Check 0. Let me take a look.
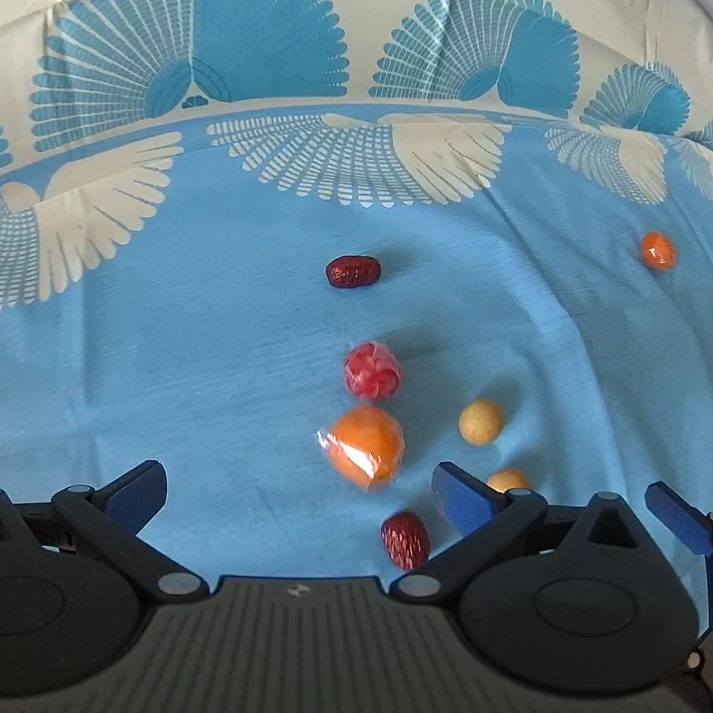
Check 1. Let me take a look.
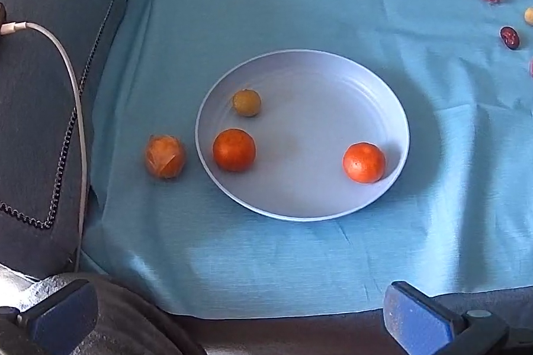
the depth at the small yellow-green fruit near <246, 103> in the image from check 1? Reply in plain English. The small yellow-green fruit near <246, 103> in the image from check 1 has a depth from the camera of 16.5 inches.
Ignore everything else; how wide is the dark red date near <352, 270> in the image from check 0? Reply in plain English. To grasp the dark red date near <352, 270> in the image from check 0, the gripper must open about 0.8 inches.
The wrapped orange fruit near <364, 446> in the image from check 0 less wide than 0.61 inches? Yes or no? No
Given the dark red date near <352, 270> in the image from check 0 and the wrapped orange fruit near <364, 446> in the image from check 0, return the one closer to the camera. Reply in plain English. Of the two, the dark red date near <352, 270> in the image from check 0 and the wrapped orange fruit near <364, 446> in the image from check 0, the one nearest the camera is the wrapped orange fruit.
